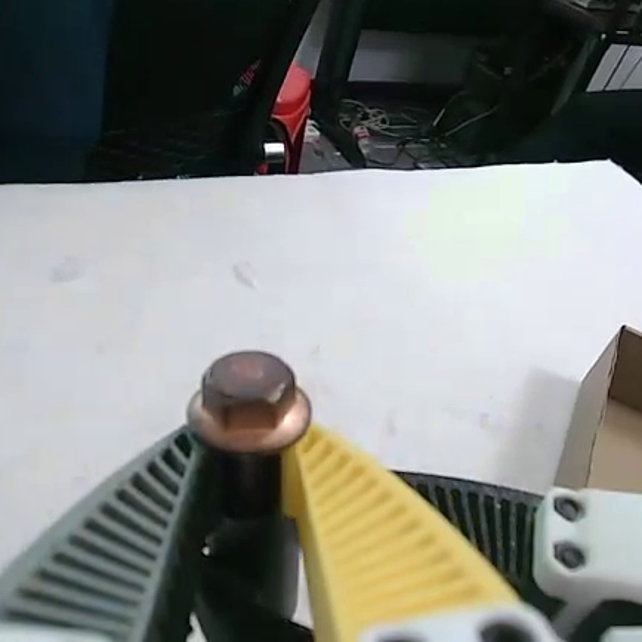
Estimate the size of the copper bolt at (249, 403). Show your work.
Real size ≈ 2.1 cm
Edge pixels: (190, 403), (308, 403)
Size in the image = 308 − 190 = 118 px
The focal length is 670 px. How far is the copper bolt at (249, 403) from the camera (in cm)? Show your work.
Depth = focal length × real size / size in the image = 670 × 2.1 / 118 = 11.9 cm
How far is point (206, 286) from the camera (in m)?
0.478
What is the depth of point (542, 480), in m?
0.393
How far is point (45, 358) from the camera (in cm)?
39.8
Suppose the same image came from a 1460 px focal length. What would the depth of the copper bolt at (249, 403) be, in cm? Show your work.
Depth = focal length × real size / size in the image = 1460 × 2.1 / 118 = 26.0 cm
